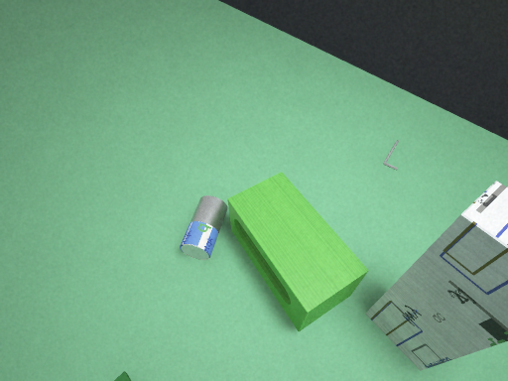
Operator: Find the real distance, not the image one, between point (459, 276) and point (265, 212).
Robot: 16.0 cm
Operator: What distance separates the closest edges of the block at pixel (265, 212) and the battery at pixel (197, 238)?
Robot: 0.9 cm
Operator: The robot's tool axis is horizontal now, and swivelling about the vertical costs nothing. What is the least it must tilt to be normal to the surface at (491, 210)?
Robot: 90 deg
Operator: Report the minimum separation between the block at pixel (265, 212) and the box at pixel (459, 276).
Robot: 2.0 cm
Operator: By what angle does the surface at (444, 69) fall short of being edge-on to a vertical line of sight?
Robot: 0 deg
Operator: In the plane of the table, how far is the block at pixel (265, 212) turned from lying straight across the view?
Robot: 58 deg
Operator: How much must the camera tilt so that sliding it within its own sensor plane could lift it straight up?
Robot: 53 deg
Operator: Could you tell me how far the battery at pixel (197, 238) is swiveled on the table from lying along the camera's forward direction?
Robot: 15 deg
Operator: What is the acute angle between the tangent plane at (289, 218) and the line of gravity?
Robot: 90 deg
